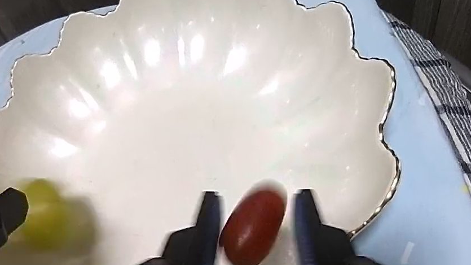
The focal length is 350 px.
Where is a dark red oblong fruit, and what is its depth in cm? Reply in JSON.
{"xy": [249, 234], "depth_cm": 10.2}
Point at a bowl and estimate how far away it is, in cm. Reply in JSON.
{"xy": [164, 99], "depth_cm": 27.3}
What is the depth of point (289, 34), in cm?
24.5
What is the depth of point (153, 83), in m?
0.283
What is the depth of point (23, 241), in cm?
17.0
